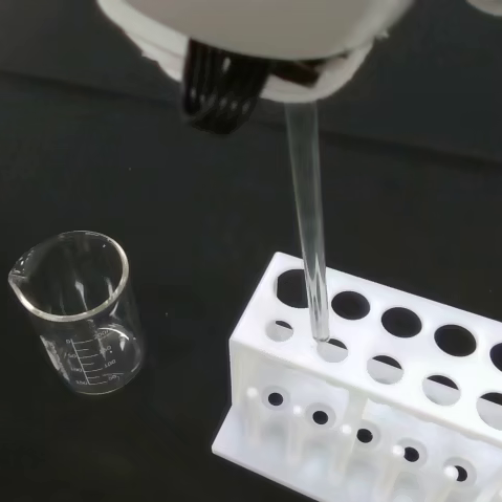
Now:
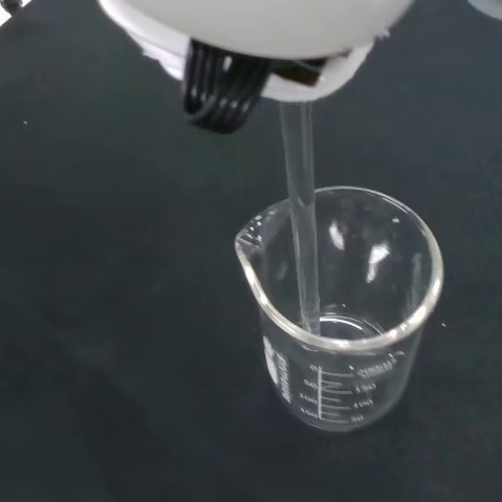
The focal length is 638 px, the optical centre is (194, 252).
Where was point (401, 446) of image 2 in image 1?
[146, 392]
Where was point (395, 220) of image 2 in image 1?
[103, 246]
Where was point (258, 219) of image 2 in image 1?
[21, 260]
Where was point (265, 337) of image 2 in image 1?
[41, 336]
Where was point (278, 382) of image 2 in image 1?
[58, 367]
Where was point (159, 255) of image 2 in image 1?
out of view
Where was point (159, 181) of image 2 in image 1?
out of view
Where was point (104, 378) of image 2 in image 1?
out of view
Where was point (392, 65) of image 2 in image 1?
[119, 155]
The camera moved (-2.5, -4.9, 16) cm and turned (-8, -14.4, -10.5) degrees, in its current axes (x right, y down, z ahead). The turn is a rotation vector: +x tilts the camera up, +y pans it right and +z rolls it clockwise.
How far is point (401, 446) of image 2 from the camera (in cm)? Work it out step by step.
Same point in image 1: (146, 392)
Lens distortion: small
Without the rotation = (146, 392) rotated by (8, 14.4, 10.5) degrees = (290, 305)
Shift in y = 305 - 446 = -141 px
Pixels from centre = 305 - 252 = 53 px
Depth = (focal length * move down - pixels from centre * move ahead) / shift = (638 * (-4.9) - 53 * 16) / (-141) = (-3126.2 - 848) / (-141) = -3974.2 / (-141) = 28.2 cm
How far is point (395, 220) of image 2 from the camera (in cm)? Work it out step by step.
Same point in image 1: (103, 246)
Lens distortion: small
Without the rotation = (103, 246) rotated by (8, 14.4, 10.5) degrees = (274, 155)
Shift in x = 274 - 395 = -121 px
Pixels from centre = 274 - 194 = 80 px
Depth = (focal length * move right - pixels from centre * move ahead) / shift = (638 * (-2.5) - 80 * 16) / (-121) = (-1595 - 1280) / (-121) = -2875 / (-121) = 23.8 cm
